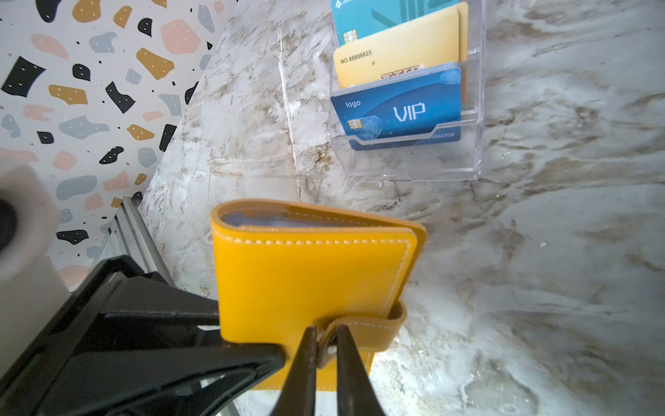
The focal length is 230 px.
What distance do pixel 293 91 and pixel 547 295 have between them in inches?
11.31

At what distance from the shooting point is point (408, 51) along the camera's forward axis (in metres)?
0.16

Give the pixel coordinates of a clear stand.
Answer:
(414, 165)

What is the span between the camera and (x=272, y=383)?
119 mm

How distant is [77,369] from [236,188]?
231 millimetres

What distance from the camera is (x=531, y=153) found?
153 millimetres

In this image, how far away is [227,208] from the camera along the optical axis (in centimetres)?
8.0

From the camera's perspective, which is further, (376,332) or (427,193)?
(427,193)

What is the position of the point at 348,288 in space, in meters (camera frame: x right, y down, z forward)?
(0.008, 0.029, 0.086)

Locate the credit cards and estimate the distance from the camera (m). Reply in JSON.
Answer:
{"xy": [396, 72], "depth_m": 0.166}

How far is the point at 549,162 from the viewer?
0.15 m

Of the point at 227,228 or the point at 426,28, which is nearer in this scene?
the point at 227,228

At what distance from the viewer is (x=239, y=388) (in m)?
0.11

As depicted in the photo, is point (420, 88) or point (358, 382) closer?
point (358, 382)

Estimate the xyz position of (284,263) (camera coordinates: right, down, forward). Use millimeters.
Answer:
(-14, 18, 78)

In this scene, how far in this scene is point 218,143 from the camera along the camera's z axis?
345mm

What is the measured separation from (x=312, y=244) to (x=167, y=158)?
457mm

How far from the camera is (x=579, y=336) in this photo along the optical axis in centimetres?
12.6

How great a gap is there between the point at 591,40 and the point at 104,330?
1.023ft
